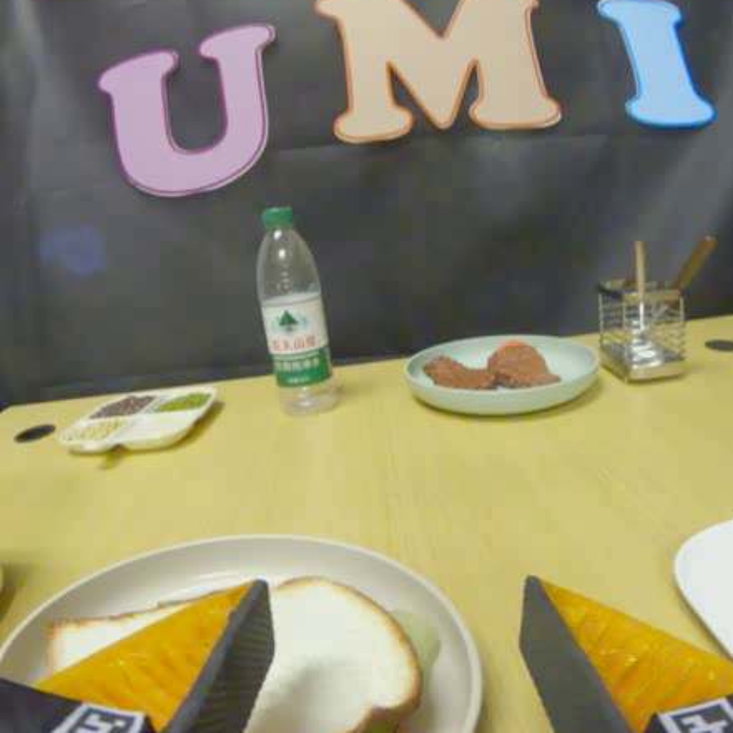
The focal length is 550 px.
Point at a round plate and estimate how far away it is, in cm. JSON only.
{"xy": [527, 404], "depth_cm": 50.6}
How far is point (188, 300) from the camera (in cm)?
82.0
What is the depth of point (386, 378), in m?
0.690
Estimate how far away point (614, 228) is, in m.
0.822
